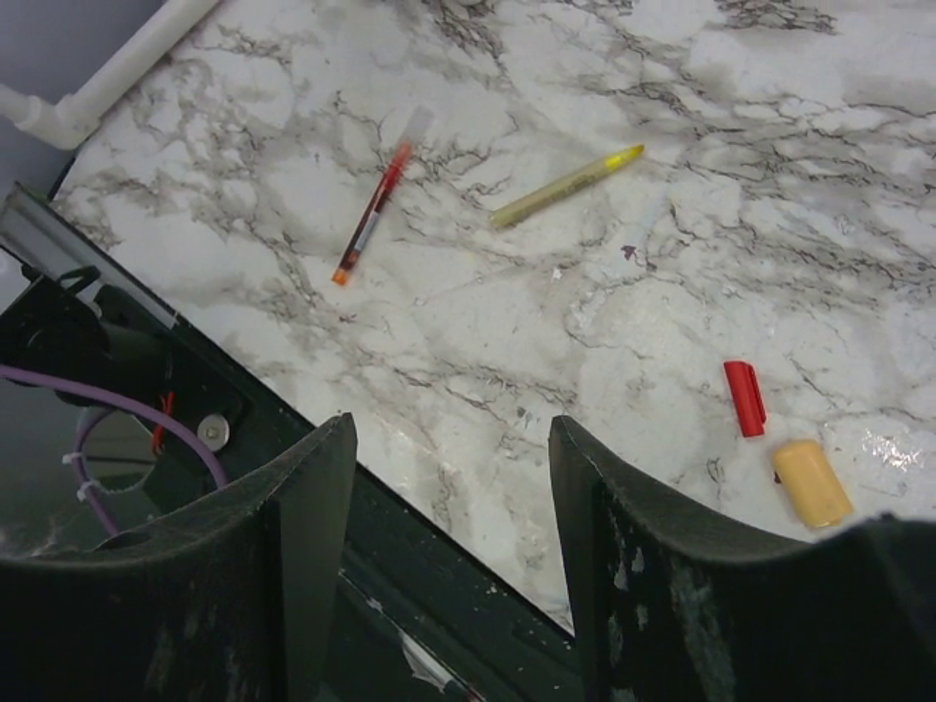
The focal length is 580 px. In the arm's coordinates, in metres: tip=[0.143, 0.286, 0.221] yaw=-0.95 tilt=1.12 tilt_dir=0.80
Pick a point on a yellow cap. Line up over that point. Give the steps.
Yellow cap: at (821, 500)
Spot straight below the gripper: (586, 459)
Error right in the image ≈ 0.117 m
Error up in the image ≈ -0.024 m
Image right, in the arm's axes = (cos(yaw), sin(yaw)) = (cos(-0.95), sin(-0.95)) = (0.582, -0.813)
Image up, in the arm's axes = (-sin(yaw), cos(yaw)) = (0.813, 0.582)
Move = error right × image right + error up × image up = 0.117 × (0.582, -0.813) + (-0.024) × (0.813, 0.582) = (0.049, -0.109) m
New position = tip + move = (0.143, 0.286) + (0.049, -0.109) = (0.192, 0.177) m
Length of the move = √(0.049² + (-0.109)²) = 0.120 m
Lined up before the move (within 0.02 m)? 0.120 ≥ 0.02, so no
